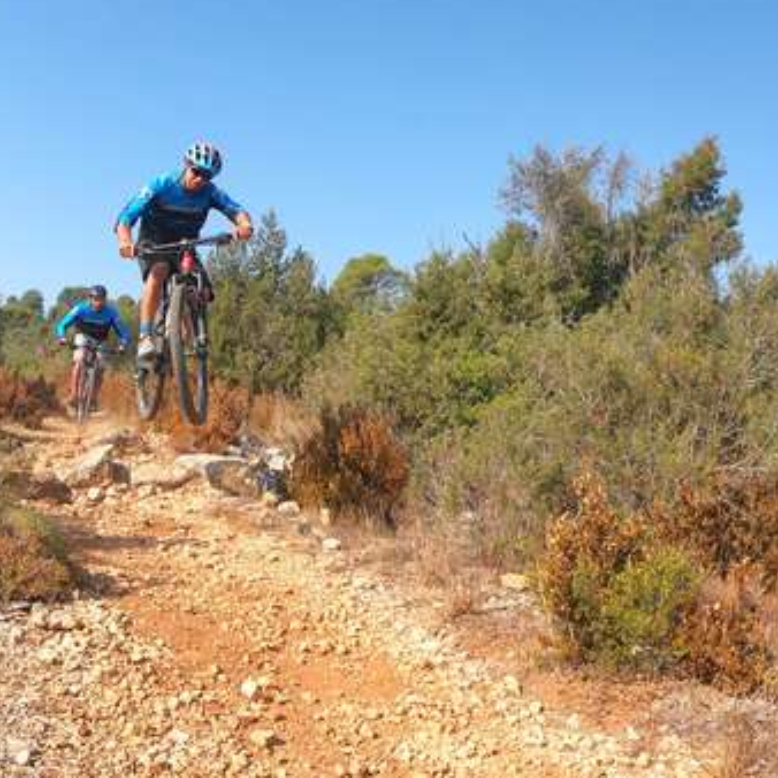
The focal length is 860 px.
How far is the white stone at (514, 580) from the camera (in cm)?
645.7
